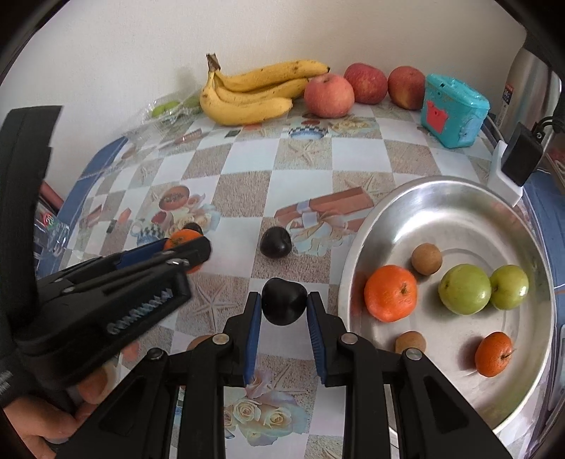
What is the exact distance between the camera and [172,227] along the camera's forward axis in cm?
23.2

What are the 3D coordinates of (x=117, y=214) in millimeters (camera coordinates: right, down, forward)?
(-268, -46, 278)

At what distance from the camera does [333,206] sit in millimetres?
198

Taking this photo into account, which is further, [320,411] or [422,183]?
[422,183]

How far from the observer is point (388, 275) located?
12.9 cm

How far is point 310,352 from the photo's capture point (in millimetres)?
145

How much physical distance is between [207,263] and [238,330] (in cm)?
12.6

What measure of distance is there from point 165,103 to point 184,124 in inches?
4.34

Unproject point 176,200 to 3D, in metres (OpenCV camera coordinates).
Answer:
(-0.134, -0.055, 0.252)

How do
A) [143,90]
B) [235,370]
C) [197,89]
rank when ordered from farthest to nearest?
1. [143,90]
2. [197,89]
3. [235,370]

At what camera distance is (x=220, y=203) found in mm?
231

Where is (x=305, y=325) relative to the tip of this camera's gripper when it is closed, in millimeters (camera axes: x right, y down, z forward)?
(17, 26, 27)

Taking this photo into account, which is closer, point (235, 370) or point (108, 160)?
point (235, 370)

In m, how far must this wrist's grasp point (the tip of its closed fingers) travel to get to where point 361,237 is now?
0.070

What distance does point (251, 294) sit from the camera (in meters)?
0.117

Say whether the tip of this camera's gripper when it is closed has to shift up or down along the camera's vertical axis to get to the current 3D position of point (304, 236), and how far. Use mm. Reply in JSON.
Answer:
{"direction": "up", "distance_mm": 42}

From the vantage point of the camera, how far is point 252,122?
11.30 inches

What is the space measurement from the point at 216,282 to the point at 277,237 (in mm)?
70

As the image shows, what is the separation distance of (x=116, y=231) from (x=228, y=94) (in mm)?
292

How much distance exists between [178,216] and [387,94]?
0.398 m

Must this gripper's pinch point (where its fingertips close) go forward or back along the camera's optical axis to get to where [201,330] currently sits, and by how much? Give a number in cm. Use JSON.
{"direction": "forward", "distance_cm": 4.0}

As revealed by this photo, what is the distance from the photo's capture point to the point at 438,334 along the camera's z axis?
127mm

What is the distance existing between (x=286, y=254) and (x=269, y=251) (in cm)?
1.4

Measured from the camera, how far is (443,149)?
0.208 meters

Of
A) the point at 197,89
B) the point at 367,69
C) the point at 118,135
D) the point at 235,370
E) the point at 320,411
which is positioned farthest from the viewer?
the point at 118,135

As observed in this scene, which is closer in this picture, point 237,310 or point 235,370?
point 235,370

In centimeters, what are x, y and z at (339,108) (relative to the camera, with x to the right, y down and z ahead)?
(7.8, -18.1, 24.3)
